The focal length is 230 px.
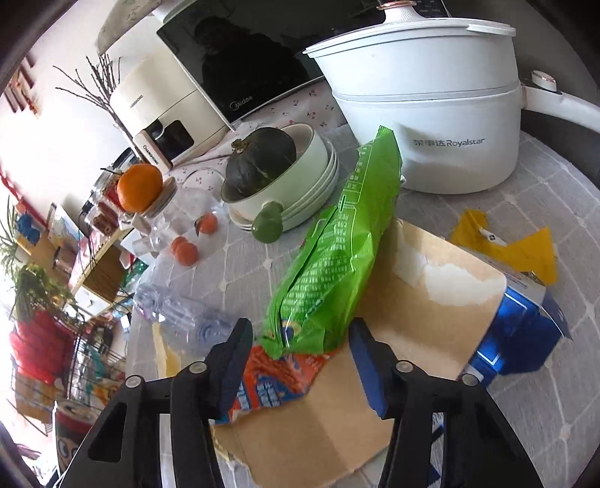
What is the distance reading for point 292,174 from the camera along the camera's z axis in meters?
0.23

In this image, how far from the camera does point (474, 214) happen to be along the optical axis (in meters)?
0.15

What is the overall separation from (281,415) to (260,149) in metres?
0.26

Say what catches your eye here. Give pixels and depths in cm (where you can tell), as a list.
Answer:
- blue carton (518, 338)
- yellow wrapper (506, 248)
- orange-and-blue wrapper (278, 383): 15.1 cm
- green snack bag (330, 263): 12.4 cm
- white pot (431, 113): 12.7 cm

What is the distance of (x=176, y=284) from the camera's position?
0.35 meters

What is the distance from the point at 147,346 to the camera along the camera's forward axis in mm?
296

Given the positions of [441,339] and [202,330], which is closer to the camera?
[441,339]

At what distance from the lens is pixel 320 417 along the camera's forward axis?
12.6cm

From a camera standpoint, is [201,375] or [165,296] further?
[165,296]

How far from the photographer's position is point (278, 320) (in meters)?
0.15

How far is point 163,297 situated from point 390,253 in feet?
0.86

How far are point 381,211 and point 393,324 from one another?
0.06m

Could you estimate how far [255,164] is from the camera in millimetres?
243

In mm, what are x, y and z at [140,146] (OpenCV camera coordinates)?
(-328, -241, 341)

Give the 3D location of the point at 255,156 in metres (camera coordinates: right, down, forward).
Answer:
(-0.052, -0.124, 0.242)

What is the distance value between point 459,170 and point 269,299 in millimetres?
233

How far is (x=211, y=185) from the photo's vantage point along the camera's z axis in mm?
367

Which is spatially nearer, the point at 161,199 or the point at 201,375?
the point at 201,375
